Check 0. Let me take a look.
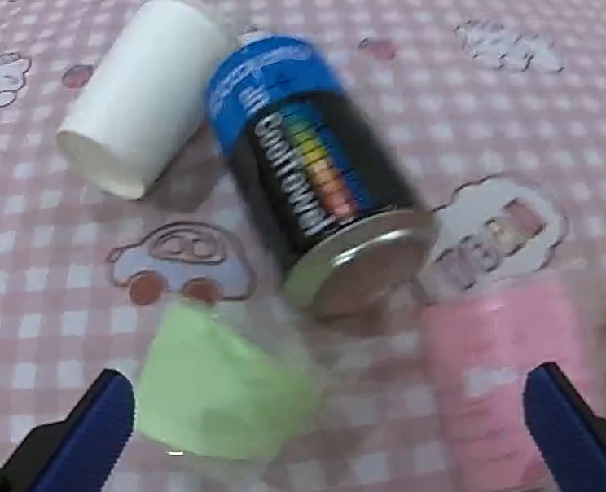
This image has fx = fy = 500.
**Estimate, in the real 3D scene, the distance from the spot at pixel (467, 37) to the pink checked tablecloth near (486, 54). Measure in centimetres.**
2.1 cm

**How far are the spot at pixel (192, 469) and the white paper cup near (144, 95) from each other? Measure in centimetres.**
15.8 cm

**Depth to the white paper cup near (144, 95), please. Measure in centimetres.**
20.9 cm

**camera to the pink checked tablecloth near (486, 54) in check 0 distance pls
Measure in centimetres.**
31.2 cm

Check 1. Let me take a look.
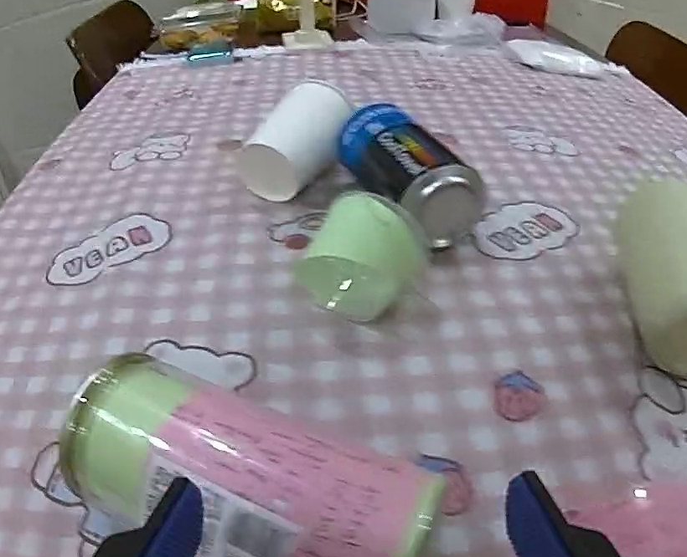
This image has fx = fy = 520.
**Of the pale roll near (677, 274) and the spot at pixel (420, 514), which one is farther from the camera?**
The pale roll near (677, 274)

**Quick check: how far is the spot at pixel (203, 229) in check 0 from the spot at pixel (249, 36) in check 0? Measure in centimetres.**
15.6 cm

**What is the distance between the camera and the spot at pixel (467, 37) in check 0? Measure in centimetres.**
32.1 cm

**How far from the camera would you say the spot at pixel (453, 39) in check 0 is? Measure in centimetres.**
32.0 cm

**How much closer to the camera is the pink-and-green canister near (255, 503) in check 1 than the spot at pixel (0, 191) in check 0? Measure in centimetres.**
10.5 cm

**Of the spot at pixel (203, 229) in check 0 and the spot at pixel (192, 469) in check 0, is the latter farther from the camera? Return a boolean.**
False

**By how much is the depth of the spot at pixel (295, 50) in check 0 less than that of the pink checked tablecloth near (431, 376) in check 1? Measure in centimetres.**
5.1 cm

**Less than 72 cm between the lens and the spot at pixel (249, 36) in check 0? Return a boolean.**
True

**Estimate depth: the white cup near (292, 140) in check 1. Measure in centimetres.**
35.6 cm

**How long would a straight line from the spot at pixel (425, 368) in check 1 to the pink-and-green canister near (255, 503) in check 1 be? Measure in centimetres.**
14.2 cm

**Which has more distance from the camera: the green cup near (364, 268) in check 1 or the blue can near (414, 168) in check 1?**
The blue can

